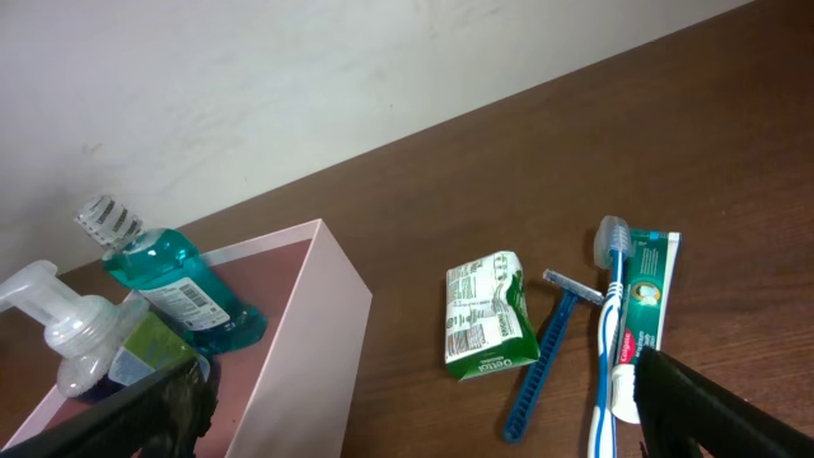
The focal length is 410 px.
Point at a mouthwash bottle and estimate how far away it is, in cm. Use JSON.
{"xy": [150, 260], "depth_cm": 31.6}
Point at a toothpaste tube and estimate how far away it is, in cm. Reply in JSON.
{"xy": [651, 262], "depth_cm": 26.7}
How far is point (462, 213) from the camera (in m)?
0.415
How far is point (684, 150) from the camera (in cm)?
35.5
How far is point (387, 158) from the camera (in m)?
0.588
